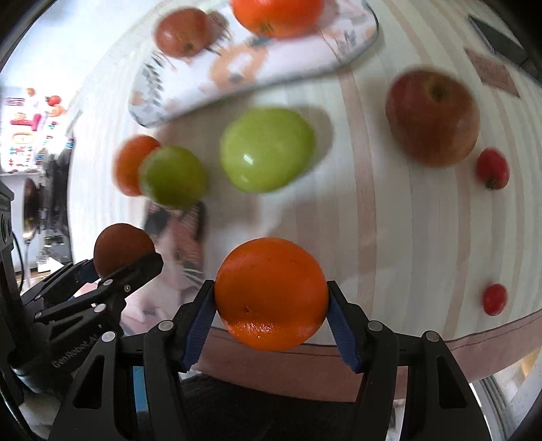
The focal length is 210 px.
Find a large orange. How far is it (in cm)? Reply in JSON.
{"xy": [270, 287], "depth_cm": 8.8}
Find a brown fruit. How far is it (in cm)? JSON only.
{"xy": [428, 108], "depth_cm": 7.1}
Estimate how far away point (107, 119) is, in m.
0.26
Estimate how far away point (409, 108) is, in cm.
7.9
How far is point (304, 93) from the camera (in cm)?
14.4
